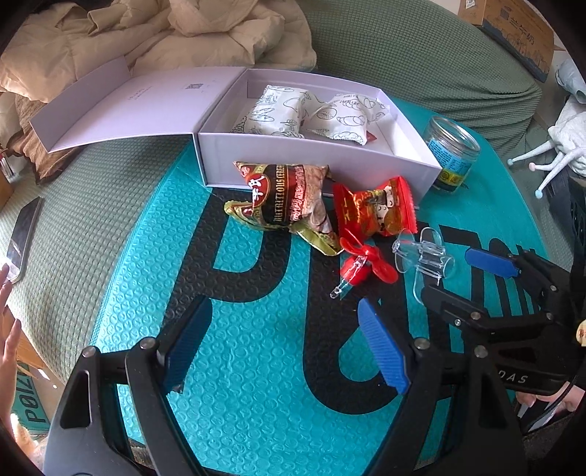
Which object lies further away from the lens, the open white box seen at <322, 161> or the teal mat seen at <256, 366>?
the open white box
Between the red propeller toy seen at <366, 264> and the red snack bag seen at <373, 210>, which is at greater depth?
the red snack bag
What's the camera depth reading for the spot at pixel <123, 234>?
16.7 centimeters
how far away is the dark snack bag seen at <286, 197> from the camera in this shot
14.4 centimeters
